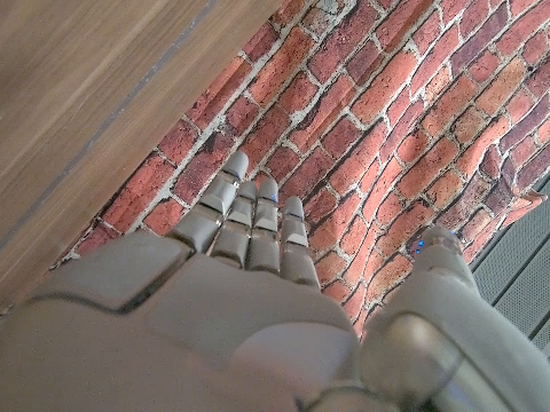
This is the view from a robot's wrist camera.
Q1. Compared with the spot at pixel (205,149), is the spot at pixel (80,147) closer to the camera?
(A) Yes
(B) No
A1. A

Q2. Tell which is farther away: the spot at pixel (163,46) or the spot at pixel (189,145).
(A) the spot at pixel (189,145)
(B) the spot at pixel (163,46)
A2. A

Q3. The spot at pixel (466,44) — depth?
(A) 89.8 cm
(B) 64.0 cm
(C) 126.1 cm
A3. B

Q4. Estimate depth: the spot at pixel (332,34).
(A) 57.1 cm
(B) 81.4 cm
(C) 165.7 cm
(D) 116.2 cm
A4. A

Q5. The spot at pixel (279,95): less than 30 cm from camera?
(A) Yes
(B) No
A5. B

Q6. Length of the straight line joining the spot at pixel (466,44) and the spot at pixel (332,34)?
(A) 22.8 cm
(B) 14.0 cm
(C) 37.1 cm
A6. C

